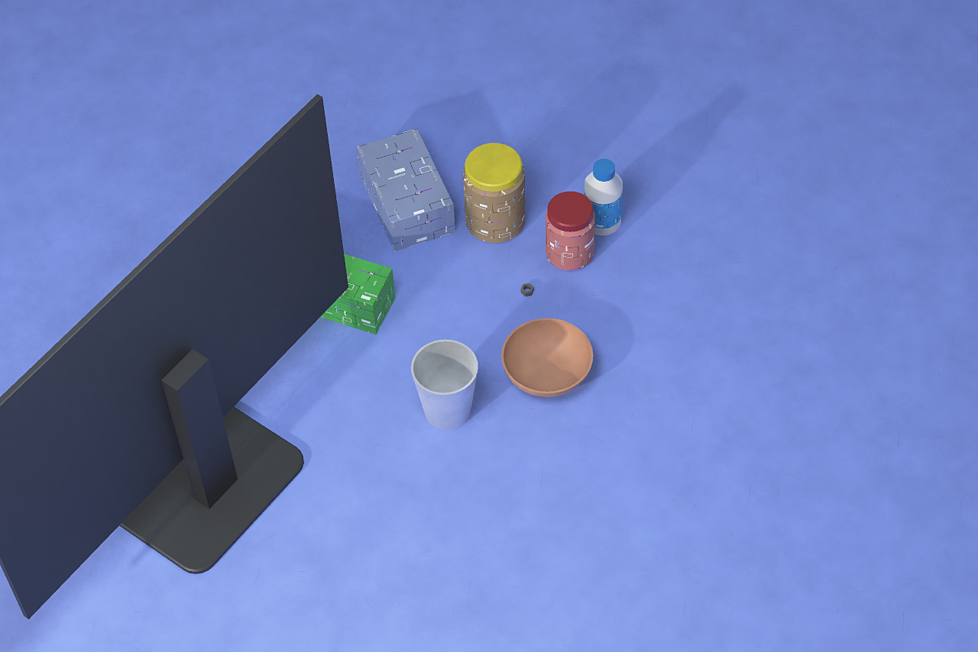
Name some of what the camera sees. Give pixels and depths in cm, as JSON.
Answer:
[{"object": "bottle", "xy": [605, 196], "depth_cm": 270.8}, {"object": "jar", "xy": [570, 230], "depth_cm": 266.7}]

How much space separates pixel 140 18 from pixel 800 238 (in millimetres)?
1068

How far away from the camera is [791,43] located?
298.1cm

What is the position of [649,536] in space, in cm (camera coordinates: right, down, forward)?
(20.1, 26.4, 249.2)

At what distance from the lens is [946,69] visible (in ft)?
9.653

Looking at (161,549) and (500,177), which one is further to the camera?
(500,177)

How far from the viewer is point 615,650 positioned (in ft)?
7.876

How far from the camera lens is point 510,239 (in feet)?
9.105

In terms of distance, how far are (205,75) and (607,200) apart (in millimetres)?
672

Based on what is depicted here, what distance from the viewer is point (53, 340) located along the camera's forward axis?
2.693 metres

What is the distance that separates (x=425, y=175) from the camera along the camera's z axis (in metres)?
2.761

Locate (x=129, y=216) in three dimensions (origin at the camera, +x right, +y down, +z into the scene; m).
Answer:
(-0.510, -0.156, 2.816)

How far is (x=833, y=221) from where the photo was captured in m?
2.779

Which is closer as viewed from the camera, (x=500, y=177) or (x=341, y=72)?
(x=500, y=177)

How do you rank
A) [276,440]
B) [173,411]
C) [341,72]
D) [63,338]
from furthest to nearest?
[341,72] → [276,440] → [173,411] → [63,338]

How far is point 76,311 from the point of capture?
8.923ft

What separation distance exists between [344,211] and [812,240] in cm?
65.9

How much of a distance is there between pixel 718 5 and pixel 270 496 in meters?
1.072
